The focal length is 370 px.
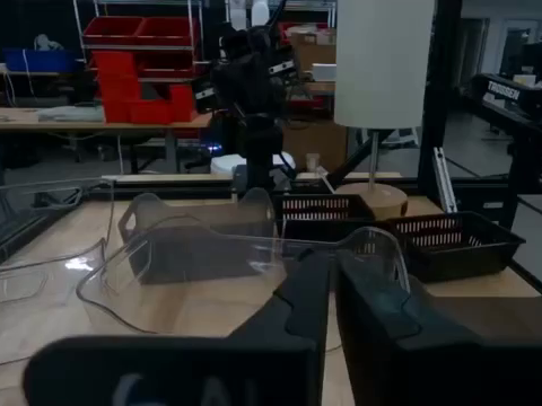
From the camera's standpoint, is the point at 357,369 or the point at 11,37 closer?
the point at 357,369

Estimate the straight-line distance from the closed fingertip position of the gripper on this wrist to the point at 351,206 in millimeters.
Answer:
542

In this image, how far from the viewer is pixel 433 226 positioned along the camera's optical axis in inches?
21.75

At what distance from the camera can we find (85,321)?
1.372 feet

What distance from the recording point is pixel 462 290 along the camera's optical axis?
1.489 feet

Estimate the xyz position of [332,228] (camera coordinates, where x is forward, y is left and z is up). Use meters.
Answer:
(0.529, -0.091, -0.037)

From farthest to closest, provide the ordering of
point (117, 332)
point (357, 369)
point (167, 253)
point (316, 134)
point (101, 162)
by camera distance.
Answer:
point (101, 162), point (316, 134), point (167, 253), point (117, 332), point (357, 369)

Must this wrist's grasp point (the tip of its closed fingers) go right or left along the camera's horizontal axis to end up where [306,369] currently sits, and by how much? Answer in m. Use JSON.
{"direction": "left", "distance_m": 0.017}

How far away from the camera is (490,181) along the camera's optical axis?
804 mm

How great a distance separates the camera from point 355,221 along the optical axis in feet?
1.719

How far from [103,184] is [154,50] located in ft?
8.037

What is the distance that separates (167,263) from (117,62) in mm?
1885

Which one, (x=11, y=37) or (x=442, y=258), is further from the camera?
(x=11, y=37)

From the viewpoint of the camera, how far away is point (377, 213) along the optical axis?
640 millimetres

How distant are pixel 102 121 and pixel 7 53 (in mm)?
1964

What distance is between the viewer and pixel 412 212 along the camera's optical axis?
0.702 meters

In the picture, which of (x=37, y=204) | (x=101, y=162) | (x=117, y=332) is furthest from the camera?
(x=101, y=162)

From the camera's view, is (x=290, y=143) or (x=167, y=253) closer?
(x=167, y=253)

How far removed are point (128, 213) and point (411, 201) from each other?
0.548 meters

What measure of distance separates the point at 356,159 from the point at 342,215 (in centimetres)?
16.7

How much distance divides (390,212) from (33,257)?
1.870ft

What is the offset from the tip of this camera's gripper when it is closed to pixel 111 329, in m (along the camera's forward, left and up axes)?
(0.295, 0.189, -0.116)

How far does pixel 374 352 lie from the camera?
2.71 inches

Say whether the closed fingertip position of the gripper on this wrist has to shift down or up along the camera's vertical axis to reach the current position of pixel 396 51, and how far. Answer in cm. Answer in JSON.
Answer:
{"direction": "up", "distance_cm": 26.5}

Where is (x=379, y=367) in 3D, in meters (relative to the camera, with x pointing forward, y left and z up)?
(0.066, -0.020, -0.031)

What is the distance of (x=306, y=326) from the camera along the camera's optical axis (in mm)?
62

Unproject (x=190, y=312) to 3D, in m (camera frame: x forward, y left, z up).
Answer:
(0.430, 0.092, -0.127)
